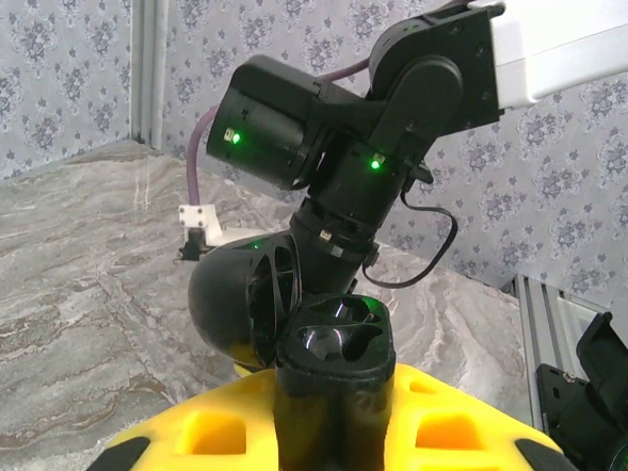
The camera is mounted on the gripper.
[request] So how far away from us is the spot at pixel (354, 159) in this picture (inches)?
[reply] 9.9 inches
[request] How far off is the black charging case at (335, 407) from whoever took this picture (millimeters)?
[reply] 61 millimeters
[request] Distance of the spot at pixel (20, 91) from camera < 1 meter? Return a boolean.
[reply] True
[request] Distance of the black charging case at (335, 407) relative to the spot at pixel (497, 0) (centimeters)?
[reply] 23.2 centimeters
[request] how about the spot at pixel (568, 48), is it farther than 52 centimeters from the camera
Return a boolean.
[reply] False
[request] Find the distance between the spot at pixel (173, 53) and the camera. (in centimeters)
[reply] 74.4 centimeters
